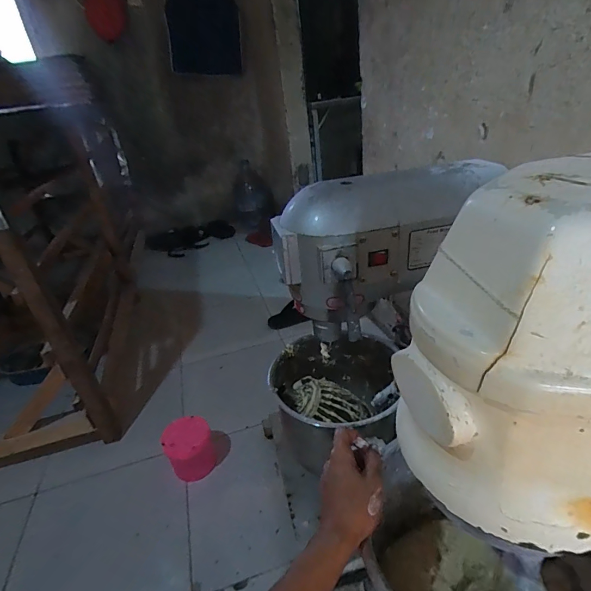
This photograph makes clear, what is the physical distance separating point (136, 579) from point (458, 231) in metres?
1.015

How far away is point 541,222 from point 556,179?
0.067m

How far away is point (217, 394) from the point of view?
143.0 cm

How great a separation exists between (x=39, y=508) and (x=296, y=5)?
8.304ft

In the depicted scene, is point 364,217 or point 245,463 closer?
point 364,217

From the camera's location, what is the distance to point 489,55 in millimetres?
742

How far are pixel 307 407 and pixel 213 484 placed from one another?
1.325 ft

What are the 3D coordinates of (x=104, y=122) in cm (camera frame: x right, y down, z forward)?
(-119.5, -108.3, 239.7)

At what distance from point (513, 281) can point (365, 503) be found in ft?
0.975

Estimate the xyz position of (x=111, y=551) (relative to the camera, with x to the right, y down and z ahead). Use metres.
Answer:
(-0.440, 0.610, 0.913)

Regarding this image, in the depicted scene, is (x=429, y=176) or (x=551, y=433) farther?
(x=429, y=176)

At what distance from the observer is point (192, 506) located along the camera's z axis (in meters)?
0.952

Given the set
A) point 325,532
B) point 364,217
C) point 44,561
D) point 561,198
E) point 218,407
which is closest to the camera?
point 561,198

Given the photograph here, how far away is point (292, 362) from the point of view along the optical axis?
89.2 cm

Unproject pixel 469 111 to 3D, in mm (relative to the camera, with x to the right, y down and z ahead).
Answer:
(372, -393, 817)

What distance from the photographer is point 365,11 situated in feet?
3.856

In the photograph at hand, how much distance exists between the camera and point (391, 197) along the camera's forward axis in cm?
57.1

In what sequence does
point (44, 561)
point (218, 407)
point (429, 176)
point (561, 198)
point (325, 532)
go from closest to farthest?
point (561, 198) < point (325, 532) < point (429, 176) < point (44, 561) < point (218, 407)

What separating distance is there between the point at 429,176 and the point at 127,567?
1.050 m

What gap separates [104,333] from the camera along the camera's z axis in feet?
4.864

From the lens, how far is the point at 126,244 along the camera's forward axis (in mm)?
2558

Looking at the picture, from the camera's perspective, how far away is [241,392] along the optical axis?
1490 millimetres

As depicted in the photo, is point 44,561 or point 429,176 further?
point 44,561
